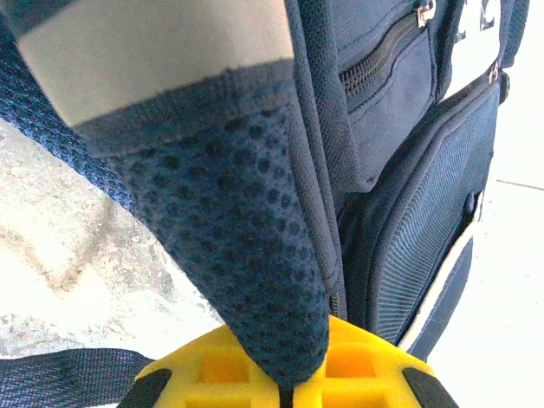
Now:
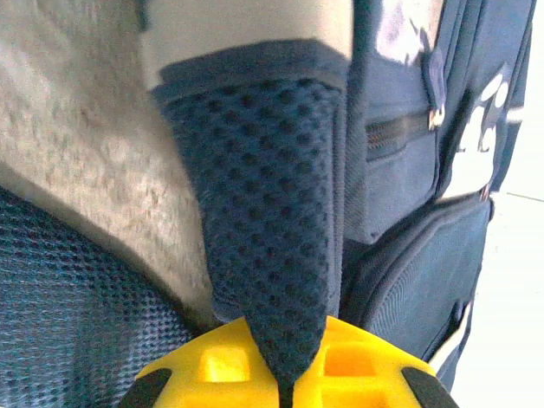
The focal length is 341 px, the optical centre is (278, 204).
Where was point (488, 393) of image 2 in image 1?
[478, 375]
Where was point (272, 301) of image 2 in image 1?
moved
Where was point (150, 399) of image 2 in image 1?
on the gripper
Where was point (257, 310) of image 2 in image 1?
moved
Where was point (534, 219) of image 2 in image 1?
[521, 206]
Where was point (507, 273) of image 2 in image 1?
[496, 256]
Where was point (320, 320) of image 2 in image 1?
on the gripper
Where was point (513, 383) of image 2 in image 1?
[503, 363]
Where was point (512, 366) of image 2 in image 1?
[502, 347]
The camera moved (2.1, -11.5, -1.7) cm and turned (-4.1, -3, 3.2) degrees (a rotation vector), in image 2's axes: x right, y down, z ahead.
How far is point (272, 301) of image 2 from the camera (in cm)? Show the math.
Match in image 1: it moved, so can't triangulate
Estimated depth ≈ 6.5 cm
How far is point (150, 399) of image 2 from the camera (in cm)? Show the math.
Match in image 1: it moves with the camera, so can't triangulate
Estimated depth ≈ 5.4 cm
